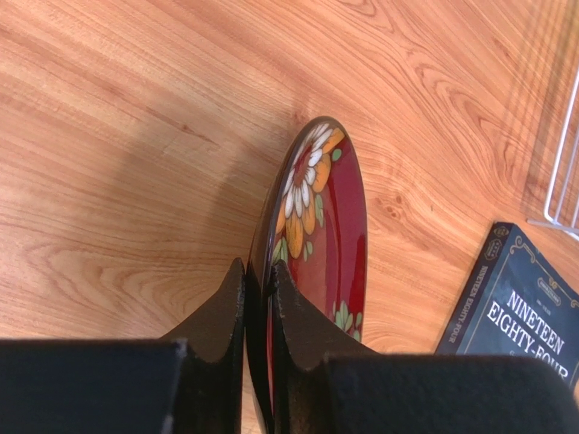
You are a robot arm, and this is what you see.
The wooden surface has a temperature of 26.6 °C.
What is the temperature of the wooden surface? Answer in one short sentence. The wooden surface is at 26.6 °C.
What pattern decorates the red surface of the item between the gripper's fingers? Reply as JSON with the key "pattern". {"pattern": "flowers with white and orange petals and green leaves"}
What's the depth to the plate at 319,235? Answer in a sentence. From the look of it, the plate at 319,235 is 18.6cm from the camera.
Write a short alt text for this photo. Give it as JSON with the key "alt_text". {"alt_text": "A black gripper holds a red floral plate on edge above a wooden surface, with a dark book and part of a white wire rack at the right."}
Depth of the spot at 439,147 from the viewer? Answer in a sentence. Along the camera's viewing axis, the spot at 439,147 is 29.7cm out.
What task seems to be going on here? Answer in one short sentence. The gripper seems to be picking up or moving a plate, perhaps to or from the wire rack.
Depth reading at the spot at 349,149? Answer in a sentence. The z-distance from the camera to the spot at 349,149 is 19.6cm.
